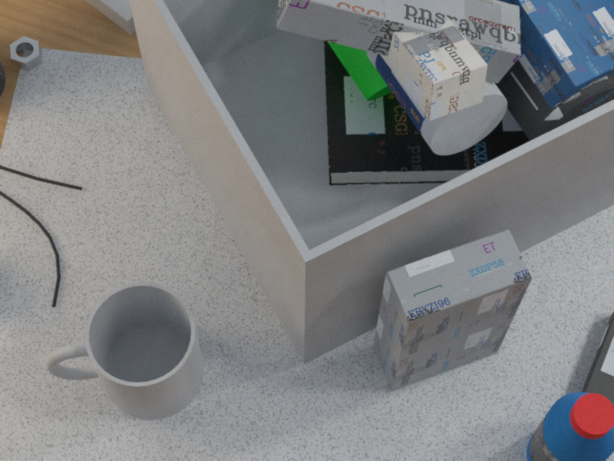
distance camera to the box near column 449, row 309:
86 cm
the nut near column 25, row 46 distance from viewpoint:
113 cm
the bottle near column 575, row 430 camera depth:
88 cm
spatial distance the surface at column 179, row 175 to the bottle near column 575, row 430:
41 cm
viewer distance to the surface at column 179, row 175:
109 cm
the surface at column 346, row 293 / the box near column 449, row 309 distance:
9 cm
